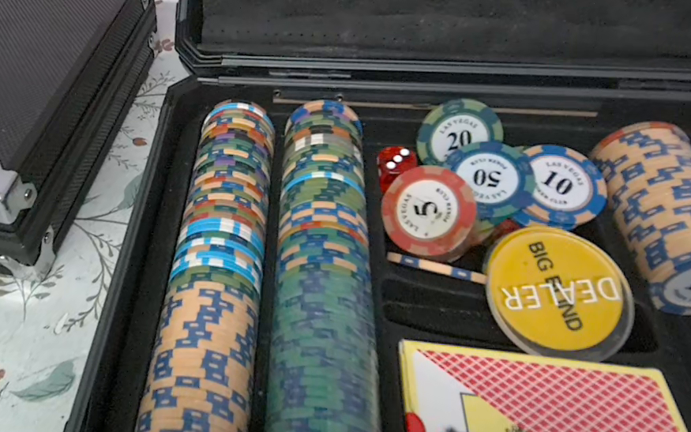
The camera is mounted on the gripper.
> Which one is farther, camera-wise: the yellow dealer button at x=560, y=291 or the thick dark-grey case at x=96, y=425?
yellow dealer button
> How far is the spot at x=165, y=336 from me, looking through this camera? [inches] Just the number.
7.5
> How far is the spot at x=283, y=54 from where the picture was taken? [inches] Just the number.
11.3
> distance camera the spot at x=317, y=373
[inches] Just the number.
7.4
